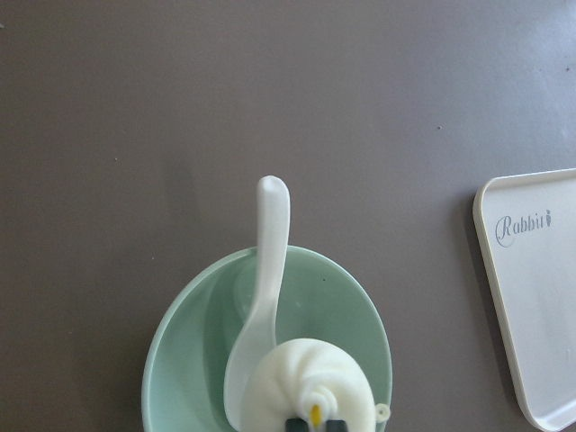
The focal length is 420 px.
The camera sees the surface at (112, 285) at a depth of 23.4 cm.
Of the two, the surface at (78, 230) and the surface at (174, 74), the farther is the surface at (174, 74).
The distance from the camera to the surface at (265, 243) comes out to 22.8 cm.
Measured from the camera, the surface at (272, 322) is 23.0 cm away.
